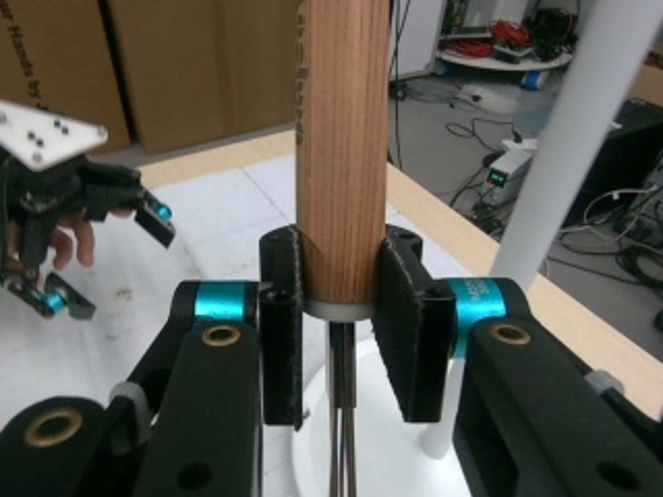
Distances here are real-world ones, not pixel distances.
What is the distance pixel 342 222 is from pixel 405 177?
59.3cm

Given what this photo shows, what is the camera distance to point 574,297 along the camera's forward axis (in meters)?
1.464

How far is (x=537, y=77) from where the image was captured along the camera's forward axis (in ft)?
9.062

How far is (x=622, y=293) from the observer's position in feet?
4.898

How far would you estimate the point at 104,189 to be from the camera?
0.356 m

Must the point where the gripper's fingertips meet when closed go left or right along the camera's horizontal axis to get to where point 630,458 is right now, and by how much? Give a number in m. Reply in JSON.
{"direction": "right", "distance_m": 0.032}

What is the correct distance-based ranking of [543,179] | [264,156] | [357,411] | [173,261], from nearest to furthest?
[543,179], [357,411], [173,261], [264,156]

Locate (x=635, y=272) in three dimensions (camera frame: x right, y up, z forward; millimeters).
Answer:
(971, -77, 1539)

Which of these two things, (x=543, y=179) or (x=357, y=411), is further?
(x=357, y=411)

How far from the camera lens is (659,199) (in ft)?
5.075

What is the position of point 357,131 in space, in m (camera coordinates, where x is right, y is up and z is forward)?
(0.005, 0.023, 0.091)

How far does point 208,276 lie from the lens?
1.533 feet

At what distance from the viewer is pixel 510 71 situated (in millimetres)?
2993

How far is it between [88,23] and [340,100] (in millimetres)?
1952

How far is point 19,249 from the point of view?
306mm

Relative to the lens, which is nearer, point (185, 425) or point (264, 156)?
point (185, 425)

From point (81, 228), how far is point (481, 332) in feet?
1.277

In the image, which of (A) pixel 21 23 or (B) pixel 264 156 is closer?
(B) pixel 264 156

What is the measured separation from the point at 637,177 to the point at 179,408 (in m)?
1.974

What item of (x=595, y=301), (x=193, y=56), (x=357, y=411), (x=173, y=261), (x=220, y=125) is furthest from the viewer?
(x=220, y=125)

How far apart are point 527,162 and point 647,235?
0.464m

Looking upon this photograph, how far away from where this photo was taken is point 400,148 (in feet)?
7.104

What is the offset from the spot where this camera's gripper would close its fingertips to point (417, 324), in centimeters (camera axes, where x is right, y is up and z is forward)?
(1.6, -0.6, -3.7)

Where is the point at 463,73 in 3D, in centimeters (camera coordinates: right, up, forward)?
(83.6, 112.5, 297.5)

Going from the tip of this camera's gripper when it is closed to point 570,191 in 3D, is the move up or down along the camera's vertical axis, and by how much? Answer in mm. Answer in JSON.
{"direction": "up", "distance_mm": 28}

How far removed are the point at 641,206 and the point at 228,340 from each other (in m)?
1.848

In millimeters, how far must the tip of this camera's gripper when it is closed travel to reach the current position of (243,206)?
474
